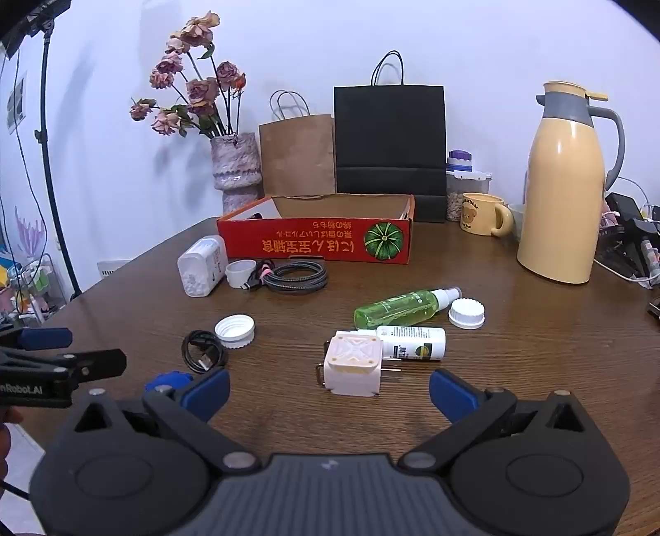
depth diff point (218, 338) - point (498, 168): -0.385 m
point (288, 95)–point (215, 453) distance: 0.870 m
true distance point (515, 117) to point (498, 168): 0.157 m
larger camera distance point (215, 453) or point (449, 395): point (449, 395)
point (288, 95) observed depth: 0.696 m
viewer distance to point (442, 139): 0.577 m
